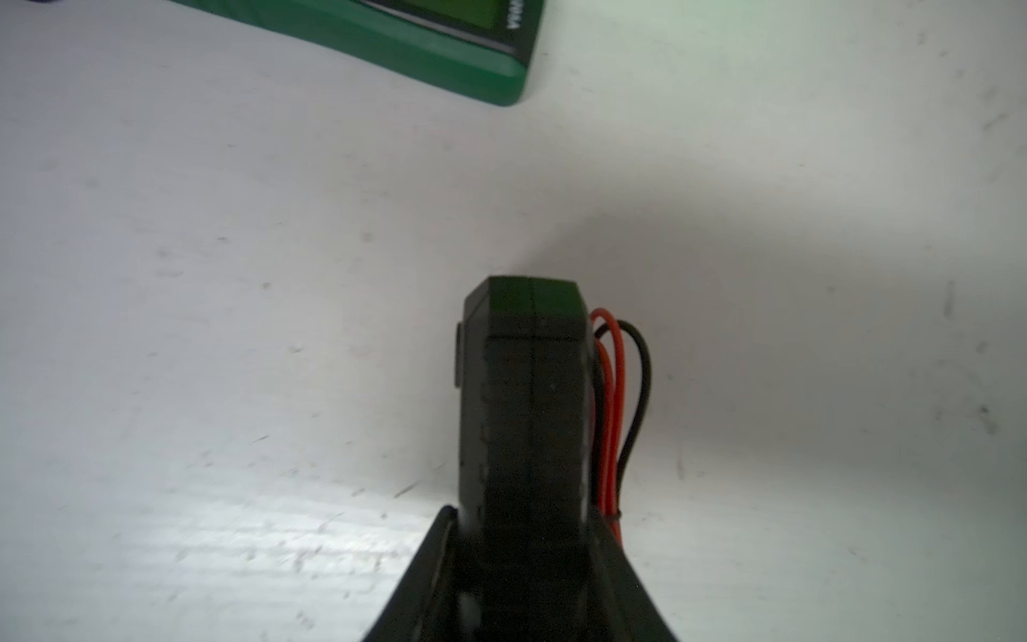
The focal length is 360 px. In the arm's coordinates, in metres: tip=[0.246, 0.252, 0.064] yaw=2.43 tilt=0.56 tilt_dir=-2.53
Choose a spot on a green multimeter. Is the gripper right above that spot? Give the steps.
Green multimeter: at (461, 45)
Going straight down, the gripper lands at: (517, 523)
Offset right in the image ≈ -0.018 m
Offset up in the image ≈ 0.146 m
Image right, in the arm's axes = (cos(yaw), sin(yaw)) = (cos(2.43), sin(2.43)) = (-0.757, 0.653)
Image up, in the arm's axes = (-sin(yaw), cos(yaw)) = (-0.653, -0.757)
Move = offset right · image right + offset up · image up = -0.018 · (-0.757, 0.653) + 0.146 · (-0.653, -0.757) = (-0.082, -0.122) m
Goal = tip + move = (0.246, 0.252) + (-0.082, -0.122) = (0.164, 0.130) m
Distance to move = √((-0.082)² + (-0.122)²) = 0.147 m
Lined up (within 0.02 m)? 0.147 ≥ 0.02, so no
